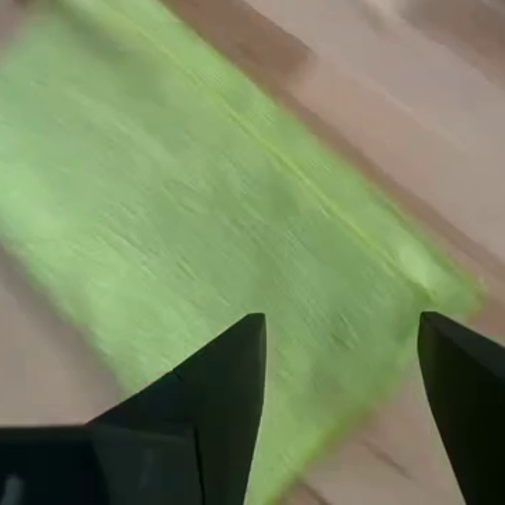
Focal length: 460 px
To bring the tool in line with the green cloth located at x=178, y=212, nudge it left.
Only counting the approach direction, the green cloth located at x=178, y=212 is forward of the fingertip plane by 0.14 m.
